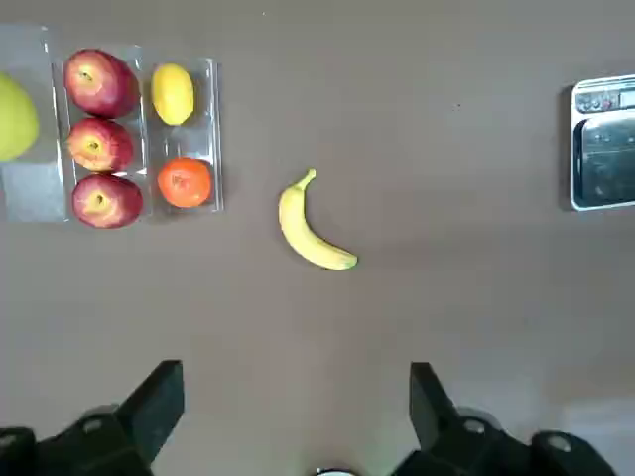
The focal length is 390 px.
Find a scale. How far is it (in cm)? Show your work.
Position in the image: (602, 103)
Edge pixels: (602, 78), (602, 208)
Apparent size = 208 - 78 = 130 px
Real size ≈ 20.3 cm
Depth = focal length × real size / apparent size = 390 × 20.3 / 130 = 60.9 cm
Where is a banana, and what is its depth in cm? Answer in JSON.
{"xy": [303, 240], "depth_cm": 62.5}
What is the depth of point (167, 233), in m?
0.642
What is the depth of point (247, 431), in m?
0.710
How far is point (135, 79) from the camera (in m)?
0.542
